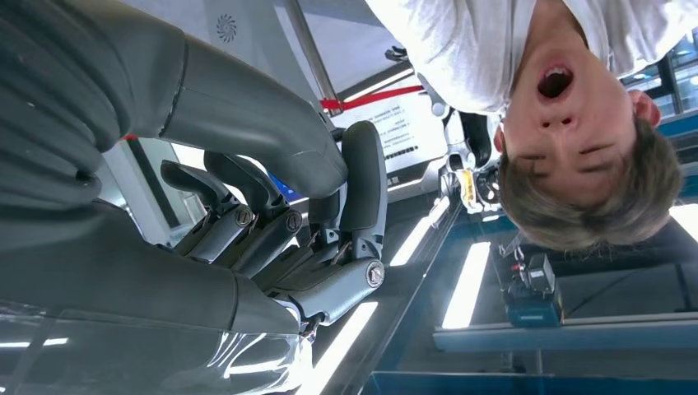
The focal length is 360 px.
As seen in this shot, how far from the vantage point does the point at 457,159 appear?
185.5 centimetres

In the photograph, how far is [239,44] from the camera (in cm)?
128.9

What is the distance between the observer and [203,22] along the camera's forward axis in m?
1.295

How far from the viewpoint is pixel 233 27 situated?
1276 mm

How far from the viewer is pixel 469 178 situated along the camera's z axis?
198.2cm
